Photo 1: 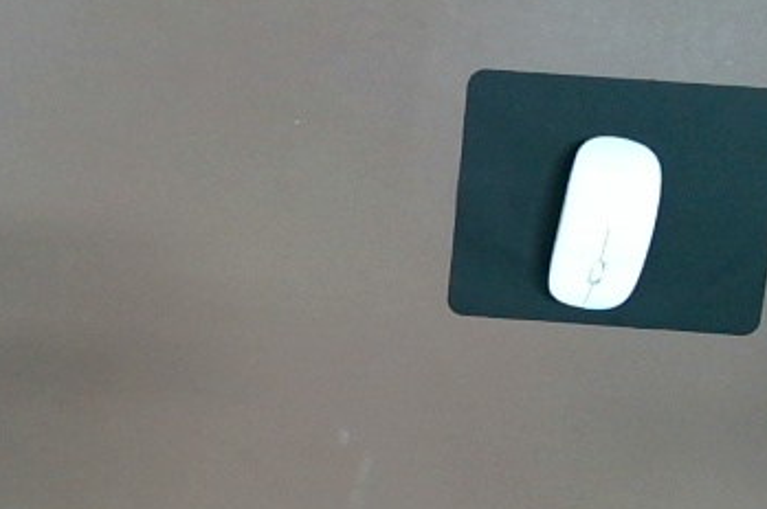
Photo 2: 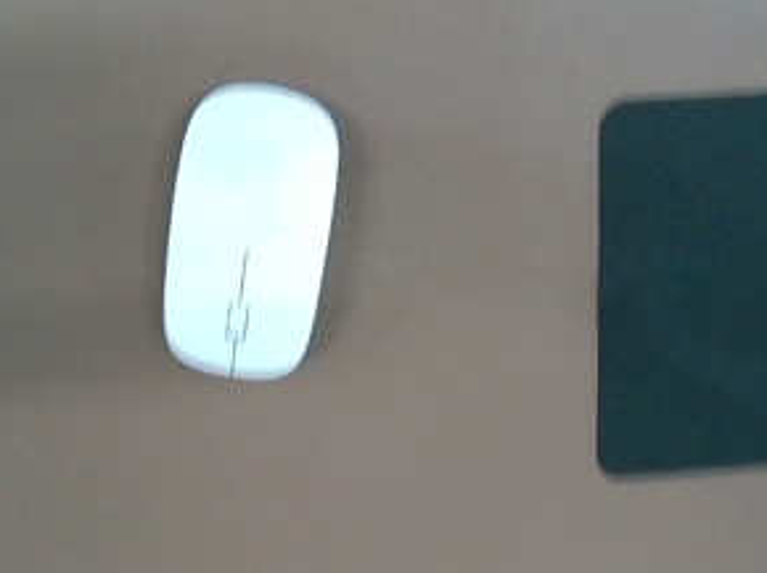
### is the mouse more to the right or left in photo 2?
Left.

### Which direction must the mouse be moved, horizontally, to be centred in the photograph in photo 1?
Left.

